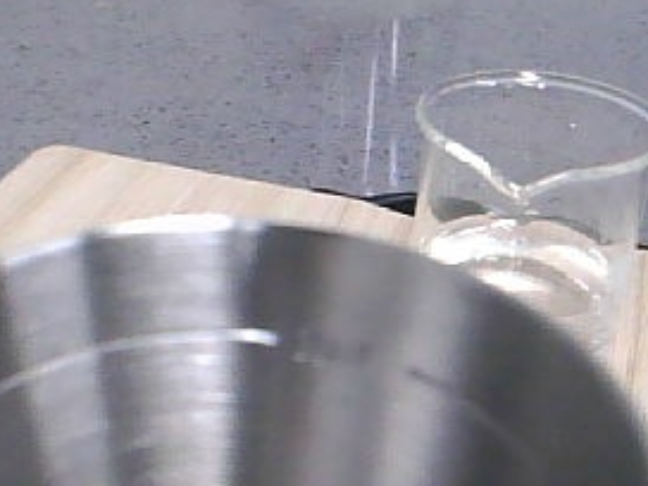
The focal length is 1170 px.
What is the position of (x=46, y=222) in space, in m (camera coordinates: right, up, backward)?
(-0.075, 0.006, -0.315)

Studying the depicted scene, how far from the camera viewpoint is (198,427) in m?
0.13

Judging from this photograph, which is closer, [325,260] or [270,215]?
[325,260]

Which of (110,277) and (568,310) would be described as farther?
(568,310)

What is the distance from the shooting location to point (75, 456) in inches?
4.70

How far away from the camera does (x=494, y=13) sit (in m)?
0.54

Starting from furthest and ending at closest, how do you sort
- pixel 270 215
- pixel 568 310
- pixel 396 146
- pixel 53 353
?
pixel 396 146, pixel 270 215, pixel 568 310, pixel 53 353

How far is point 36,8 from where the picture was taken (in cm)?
51.7

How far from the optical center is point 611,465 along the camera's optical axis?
0.10 meters

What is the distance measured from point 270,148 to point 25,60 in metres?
0.12

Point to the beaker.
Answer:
(544,201)

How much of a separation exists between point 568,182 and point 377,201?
5.31 inches

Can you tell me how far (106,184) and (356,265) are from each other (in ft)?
0.75

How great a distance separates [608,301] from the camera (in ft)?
0.87

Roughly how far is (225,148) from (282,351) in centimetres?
28.5

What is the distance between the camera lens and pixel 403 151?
1.349 ft

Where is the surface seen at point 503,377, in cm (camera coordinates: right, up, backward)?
(1.7, -1.3, -11.1)

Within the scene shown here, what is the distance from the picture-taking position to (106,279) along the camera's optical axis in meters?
0.12
